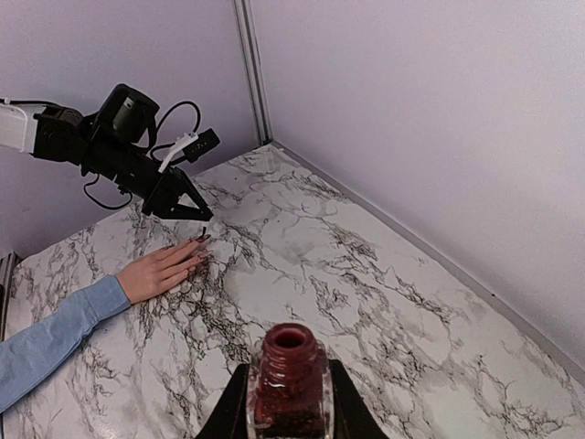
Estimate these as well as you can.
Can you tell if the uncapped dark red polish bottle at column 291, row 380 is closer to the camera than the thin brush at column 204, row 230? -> Yes
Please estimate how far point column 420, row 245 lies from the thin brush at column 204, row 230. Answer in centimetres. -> Around 36.7 centimetres
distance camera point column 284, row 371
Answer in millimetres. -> Around 74 millimetres
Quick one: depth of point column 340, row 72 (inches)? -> Around 19.0 inches
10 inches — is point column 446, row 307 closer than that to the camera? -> No
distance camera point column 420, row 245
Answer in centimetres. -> Around 46.2 centimetres
